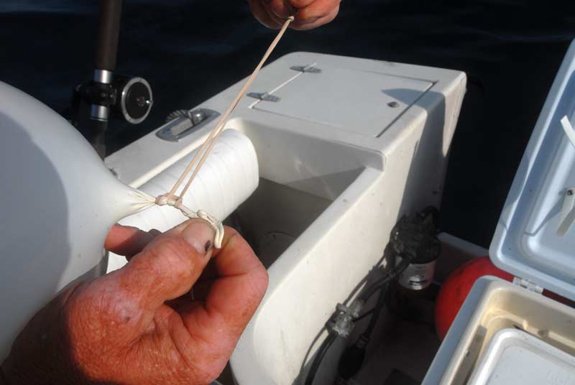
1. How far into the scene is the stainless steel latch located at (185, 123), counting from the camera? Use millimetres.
around 1284 mm
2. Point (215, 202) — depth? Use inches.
around 47.2 in
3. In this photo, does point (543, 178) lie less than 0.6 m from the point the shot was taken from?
no
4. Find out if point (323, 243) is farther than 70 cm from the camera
yes
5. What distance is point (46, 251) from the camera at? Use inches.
around 27.7 in
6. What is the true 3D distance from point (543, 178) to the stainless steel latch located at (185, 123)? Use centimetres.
around 71.2 cm
